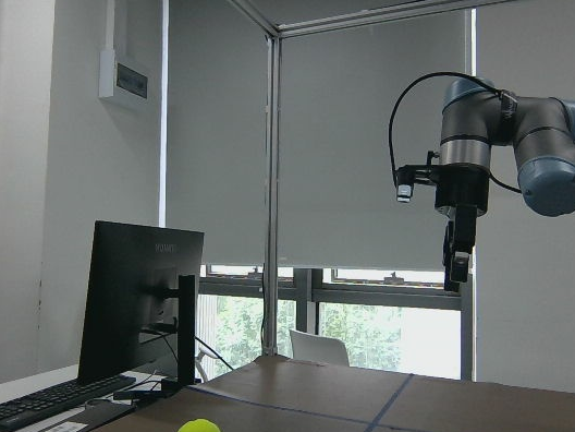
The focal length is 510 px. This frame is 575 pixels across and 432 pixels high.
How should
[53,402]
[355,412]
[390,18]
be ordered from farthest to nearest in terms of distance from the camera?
1. [390,18]
2. [53,402]
3. [355,412]

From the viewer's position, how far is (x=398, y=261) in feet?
8.302

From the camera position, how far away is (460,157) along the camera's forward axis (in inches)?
26.08

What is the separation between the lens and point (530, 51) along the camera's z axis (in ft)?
7.553

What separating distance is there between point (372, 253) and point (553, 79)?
1132 millimetres

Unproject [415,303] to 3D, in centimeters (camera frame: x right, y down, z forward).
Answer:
(67.1, 46.1, 266.6)

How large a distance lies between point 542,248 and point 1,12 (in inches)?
106.26

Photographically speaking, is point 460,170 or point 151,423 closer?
point 460,170

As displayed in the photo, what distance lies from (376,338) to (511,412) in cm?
182.3

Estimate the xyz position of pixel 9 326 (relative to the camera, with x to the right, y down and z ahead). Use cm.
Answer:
(-124.0, 49.3, 221.9)

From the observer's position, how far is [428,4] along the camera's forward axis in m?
1.285

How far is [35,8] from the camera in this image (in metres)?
2.312

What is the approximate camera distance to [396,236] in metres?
2.540

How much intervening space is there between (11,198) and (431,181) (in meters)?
2.131

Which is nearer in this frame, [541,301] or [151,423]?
[151,423]

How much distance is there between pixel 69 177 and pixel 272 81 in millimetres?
1350

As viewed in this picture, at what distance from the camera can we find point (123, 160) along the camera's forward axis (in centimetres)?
270.4

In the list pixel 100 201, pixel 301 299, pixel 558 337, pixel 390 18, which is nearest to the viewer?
pixel 390 18

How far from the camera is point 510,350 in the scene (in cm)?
220.0

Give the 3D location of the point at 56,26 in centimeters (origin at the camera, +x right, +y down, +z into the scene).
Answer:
(-105.7, -86.4, 229.1)

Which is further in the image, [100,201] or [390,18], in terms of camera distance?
[100,201]

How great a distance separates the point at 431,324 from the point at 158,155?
1.813 m

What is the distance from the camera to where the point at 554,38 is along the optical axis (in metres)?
2.269
